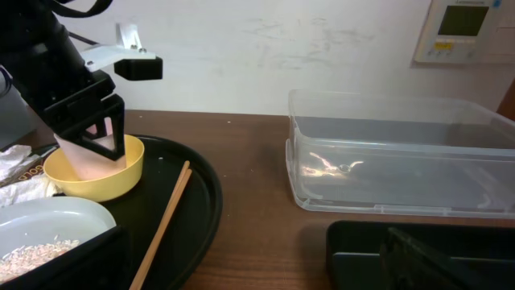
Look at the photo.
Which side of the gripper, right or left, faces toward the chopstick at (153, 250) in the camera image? left
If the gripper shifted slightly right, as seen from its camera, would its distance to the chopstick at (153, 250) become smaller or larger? larger
